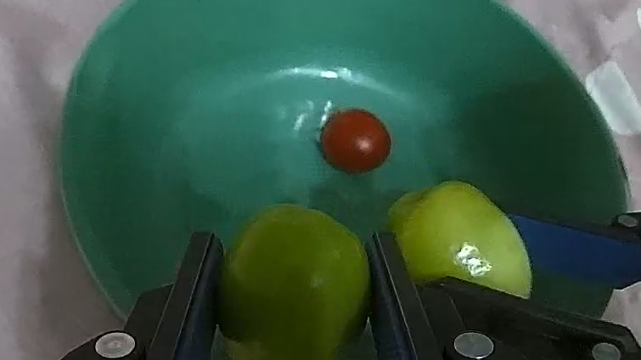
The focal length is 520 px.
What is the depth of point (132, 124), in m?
0.206
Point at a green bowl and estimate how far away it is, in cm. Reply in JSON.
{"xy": [202, 92], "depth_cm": 24.4}
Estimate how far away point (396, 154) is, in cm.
25.8
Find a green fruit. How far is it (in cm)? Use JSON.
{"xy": [296, 272], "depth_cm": 9.7}
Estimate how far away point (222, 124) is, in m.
0.244
